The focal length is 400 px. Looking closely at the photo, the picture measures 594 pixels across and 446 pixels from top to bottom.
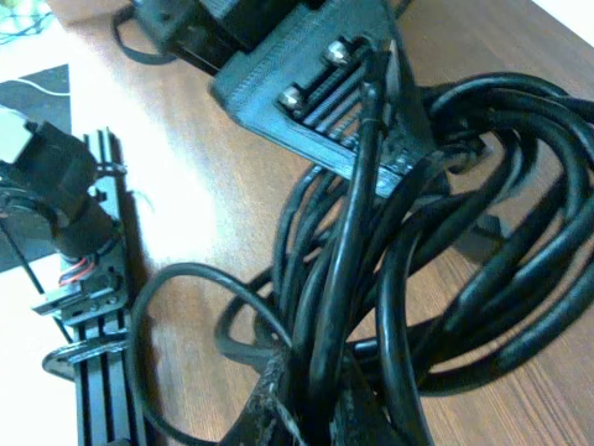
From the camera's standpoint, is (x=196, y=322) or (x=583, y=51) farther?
(x=583, y=51)

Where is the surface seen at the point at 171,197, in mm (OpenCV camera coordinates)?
(-162, -33, 534)

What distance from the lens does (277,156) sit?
0.551m

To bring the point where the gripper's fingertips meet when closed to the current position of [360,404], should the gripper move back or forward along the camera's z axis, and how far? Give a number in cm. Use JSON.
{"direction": "back", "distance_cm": 2.9}

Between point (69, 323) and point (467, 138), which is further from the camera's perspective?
point (69, 323)

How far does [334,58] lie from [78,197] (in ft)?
1.105

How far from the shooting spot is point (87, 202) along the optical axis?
1.395ft

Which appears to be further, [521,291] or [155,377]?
[155,377]

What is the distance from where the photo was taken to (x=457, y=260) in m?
0.437

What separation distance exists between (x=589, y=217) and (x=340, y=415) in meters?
0.086

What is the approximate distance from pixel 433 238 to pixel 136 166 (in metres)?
0.531

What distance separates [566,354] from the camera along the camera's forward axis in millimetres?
370

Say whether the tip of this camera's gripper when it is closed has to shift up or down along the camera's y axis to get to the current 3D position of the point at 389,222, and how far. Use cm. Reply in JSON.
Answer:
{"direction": "up", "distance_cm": 3.5}

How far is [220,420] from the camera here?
37.9 centimetres

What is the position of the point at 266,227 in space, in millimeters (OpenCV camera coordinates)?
(-36, 5, 490)

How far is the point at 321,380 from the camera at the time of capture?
7.9cm

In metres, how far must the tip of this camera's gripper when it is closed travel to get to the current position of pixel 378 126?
0.064

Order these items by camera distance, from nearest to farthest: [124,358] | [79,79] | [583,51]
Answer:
[124,358] → [583,51] → [79,79]

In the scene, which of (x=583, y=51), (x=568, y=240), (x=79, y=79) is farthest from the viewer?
(x=79, y=79)

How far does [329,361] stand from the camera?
8.1 cm

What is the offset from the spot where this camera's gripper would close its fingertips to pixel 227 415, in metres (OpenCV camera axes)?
(-0.071, 0.146, 0.286)

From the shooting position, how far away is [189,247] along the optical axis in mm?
488

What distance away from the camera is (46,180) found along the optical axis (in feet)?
1.180

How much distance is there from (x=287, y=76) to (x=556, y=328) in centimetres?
10.9

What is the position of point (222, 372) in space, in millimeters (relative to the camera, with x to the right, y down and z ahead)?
(-74, 148, 403)

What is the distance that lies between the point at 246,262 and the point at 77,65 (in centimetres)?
52.4

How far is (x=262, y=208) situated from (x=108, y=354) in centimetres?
23.0
